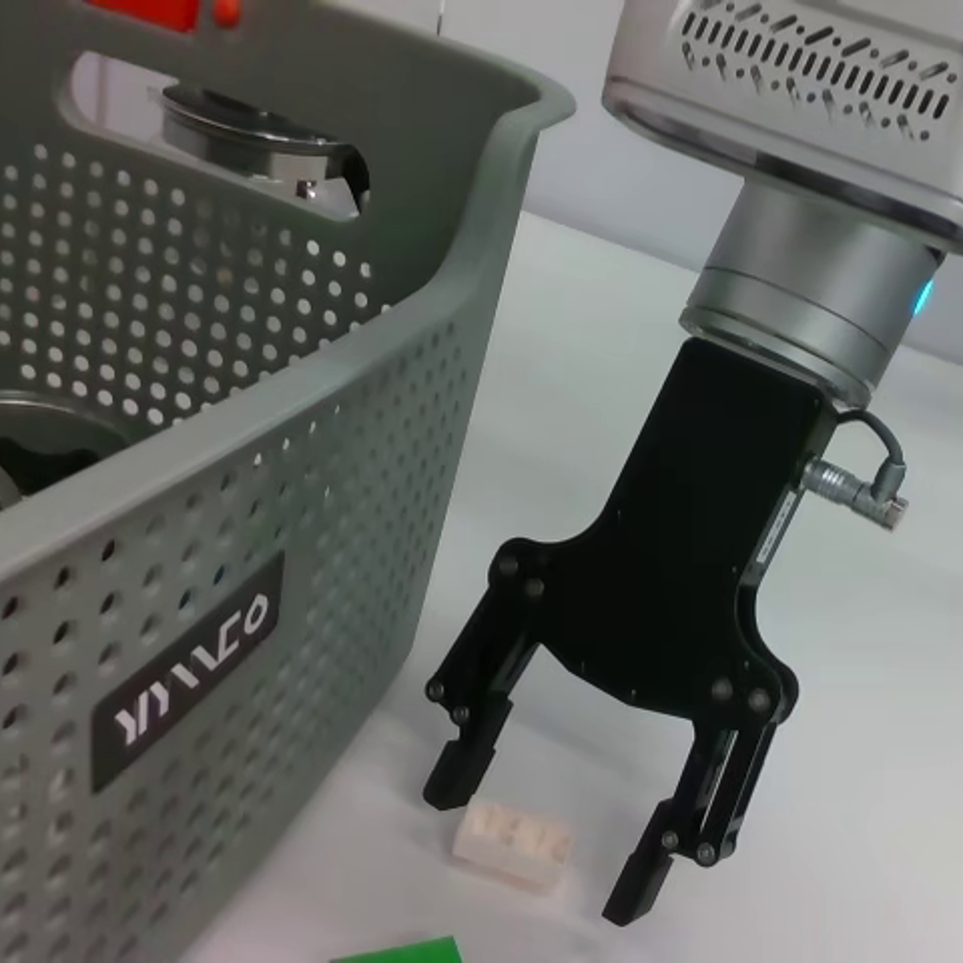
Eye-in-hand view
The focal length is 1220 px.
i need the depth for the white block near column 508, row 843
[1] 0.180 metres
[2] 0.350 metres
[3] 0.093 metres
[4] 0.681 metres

2

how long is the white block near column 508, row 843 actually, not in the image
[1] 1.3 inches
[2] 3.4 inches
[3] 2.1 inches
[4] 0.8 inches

1

